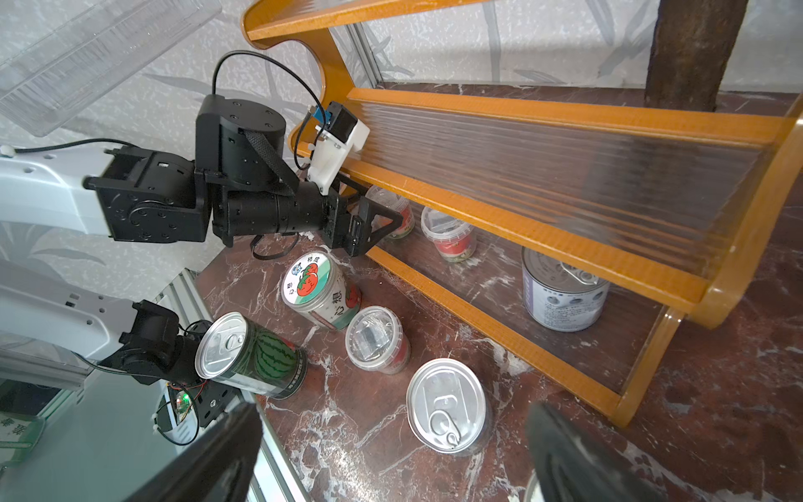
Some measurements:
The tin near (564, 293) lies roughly 0.204 m from the fingertips.
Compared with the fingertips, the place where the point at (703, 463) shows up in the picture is lower.
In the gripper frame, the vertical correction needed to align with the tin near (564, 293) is 0.047 m down.
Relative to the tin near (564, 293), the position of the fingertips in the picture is lower.
